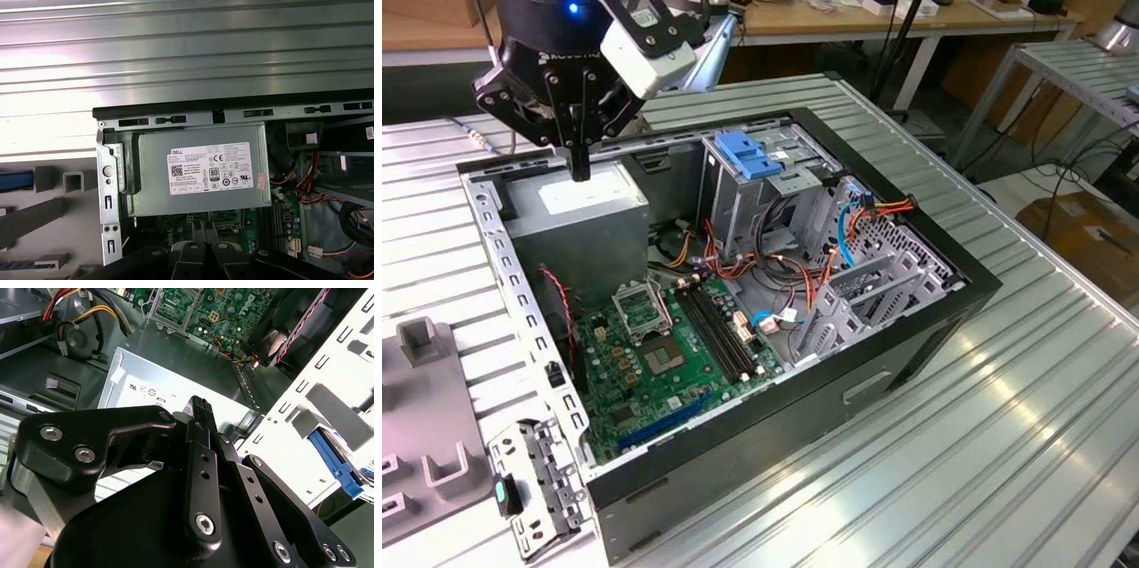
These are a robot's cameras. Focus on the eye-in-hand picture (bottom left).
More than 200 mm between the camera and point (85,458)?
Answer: no
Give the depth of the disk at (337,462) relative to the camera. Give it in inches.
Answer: 12.1 in
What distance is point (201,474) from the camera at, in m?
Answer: 0.086 m
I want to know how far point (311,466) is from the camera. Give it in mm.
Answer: 463 mm
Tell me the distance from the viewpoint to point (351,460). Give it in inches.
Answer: 12.2 in
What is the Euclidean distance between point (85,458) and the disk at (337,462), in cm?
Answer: 33.4 cm
